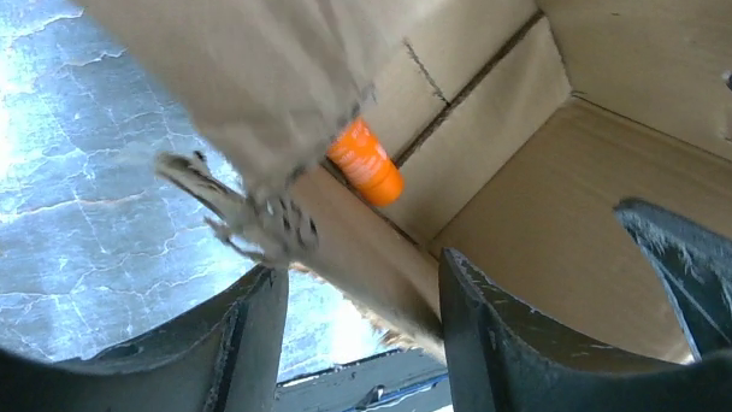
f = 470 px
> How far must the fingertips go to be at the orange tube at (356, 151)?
0.128m.
